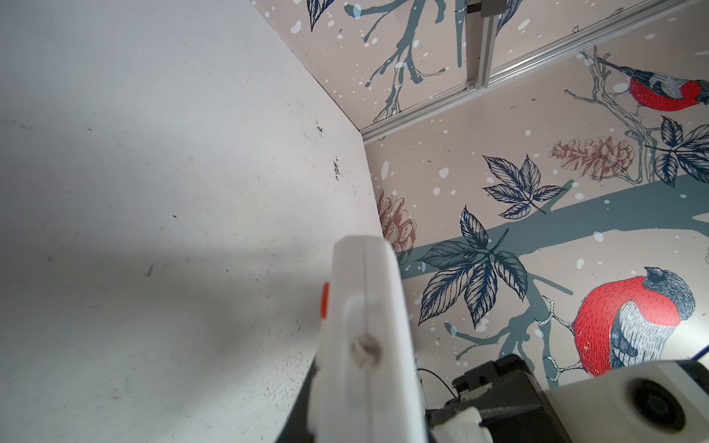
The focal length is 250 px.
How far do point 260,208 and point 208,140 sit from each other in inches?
3.61

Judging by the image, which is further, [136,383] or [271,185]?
[271,185]

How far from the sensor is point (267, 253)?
307mm

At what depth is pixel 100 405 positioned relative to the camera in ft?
0.482

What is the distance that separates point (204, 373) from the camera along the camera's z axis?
204mm

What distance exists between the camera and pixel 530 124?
2.398 feet

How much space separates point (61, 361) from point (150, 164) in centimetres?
13.6

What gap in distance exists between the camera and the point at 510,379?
172mm

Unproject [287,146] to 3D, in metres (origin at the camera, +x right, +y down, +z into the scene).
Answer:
(-0.109, -0.109, 0.412)

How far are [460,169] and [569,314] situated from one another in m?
0.460

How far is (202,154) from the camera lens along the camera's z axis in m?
0.256

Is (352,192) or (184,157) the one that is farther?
(352,192)

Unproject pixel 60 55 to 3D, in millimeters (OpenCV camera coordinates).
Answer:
(-202, -103, 172)

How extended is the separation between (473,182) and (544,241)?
0.241m

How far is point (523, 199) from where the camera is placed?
71.1 centimetres

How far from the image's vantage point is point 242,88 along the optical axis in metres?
0.345

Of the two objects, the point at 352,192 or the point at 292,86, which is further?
the point at 352,192

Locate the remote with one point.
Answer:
(365, 326)
